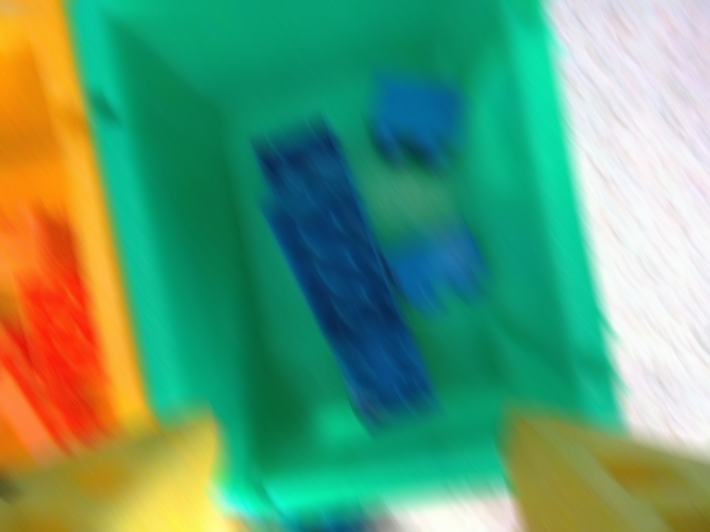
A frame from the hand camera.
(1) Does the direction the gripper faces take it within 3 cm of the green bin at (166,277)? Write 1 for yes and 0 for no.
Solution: 0
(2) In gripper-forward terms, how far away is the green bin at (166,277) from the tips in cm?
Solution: 3.7 cm
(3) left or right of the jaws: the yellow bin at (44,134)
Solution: left
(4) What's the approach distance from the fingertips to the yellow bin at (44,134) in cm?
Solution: 11.4 cm
